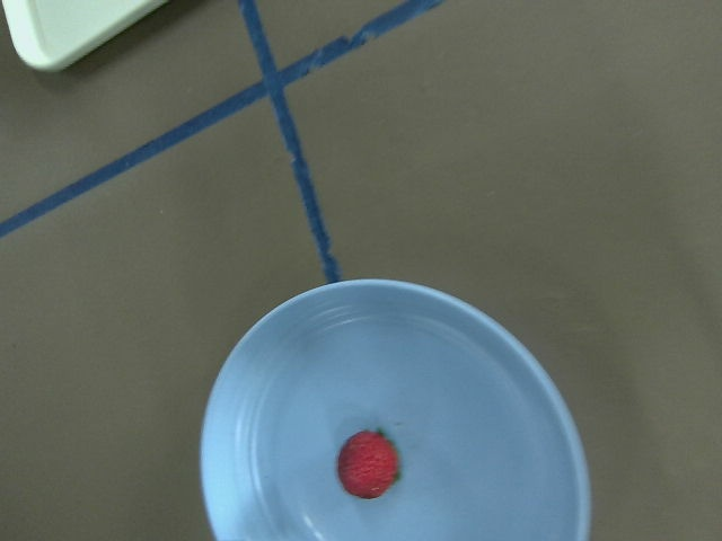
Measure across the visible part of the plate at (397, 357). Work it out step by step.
Physical size ≈ 18.4 cm
Opposite edges: (207, 410), (566, 410)
Size in the image = 566 − 207 = 359 px
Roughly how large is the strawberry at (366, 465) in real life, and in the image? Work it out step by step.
Physical size ≈ 3.2 cm
Opposite edges: (344, 488), (389, 442)
Size in the image = √((389 − 344)² + (488 − 442)²) = 64 px
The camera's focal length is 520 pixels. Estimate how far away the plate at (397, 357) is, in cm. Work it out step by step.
Distance from the camera = focal length × physical size / size in the image = 520 × 18.4 / 359 = 26.7 cm
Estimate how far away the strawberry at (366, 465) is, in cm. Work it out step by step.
Distance from the camera = focal length × physical size / size in the image = 520 × 3.2 / 64 = 26.0 cm
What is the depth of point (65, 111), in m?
0.35
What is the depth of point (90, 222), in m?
0.34
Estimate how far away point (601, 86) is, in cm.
24.2
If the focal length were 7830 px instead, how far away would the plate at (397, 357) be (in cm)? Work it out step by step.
Distance from the camera = focal length × physical size / size in the image = 7830 × 18.4 / 359 = 401.3 cm
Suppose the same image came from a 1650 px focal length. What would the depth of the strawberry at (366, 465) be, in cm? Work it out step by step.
Distance from the camera = focal length × physical size / size in the image = 1650 × 3.2 / 64 = 82.5 cm
